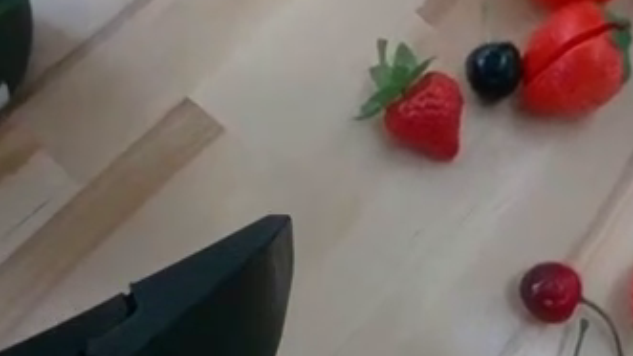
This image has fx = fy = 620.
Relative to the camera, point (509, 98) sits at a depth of 26 cm.
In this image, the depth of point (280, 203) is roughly 25 cm.
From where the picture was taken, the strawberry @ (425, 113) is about 24 cm away.
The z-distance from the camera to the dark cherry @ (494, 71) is 24 cm.
